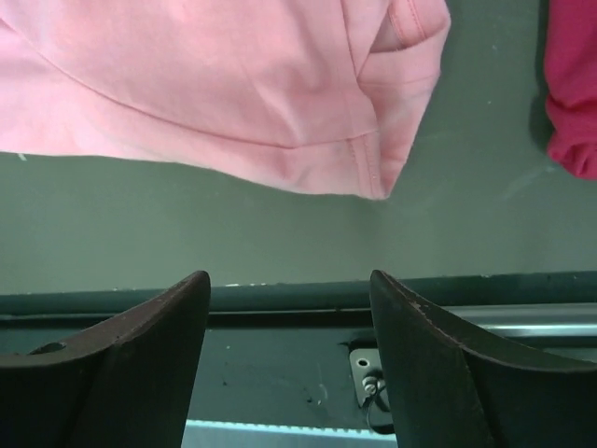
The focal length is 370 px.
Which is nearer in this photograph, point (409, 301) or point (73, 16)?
point (409, 301)

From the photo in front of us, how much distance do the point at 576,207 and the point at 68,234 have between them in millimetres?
337

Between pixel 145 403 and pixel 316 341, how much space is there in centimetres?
20.7

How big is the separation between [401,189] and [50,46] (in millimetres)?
206

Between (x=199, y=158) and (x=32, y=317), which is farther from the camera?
(x=32, y=317)

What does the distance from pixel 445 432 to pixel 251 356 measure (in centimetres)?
24.3

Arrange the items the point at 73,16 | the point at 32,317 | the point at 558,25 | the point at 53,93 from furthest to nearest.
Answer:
the point at 32,317 > the point at 53,93 > the point at 73,16 > the point at 558,25

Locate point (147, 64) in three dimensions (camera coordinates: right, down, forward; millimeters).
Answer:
(-79, -85, 190)

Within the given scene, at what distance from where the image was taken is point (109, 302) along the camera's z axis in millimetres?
314

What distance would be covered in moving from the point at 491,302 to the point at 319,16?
208 mm

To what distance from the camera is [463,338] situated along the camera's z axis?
0.081m

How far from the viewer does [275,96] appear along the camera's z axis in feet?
0.577

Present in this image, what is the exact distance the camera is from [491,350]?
72 mm

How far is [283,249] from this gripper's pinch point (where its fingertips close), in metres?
0.097

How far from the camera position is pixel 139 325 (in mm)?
88

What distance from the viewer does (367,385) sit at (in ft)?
0.924

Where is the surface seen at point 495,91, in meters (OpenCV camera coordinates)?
(0.095, -0.065, 0.174)

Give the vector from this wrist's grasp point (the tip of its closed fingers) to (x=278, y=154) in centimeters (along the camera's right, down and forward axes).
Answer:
(-0.6, -5.7, 3.6)

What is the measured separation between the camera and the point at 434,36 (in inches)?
6.24

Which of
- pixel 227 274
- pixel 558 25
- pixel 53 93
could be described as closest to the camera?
pixel 558 25

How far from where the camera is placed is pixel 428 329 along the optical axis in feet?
0.286

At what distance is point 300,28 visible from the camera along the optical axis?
16.5cm

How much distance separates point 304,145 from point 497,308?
17.5cm

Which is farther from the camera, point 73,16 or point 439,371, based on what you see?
point 73,16

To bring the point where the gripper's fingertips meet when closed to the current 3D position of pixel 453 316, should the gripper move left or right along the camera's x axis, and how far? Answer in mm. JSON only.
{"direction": "right", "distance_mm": 45}

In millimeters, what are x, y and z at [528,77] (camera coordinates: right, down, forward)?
(107, -69, 168)

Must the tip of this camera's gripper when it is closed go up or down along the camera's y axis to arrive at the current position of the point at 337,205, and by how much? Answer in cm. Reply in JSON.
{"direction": "up", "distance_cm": 3.3}
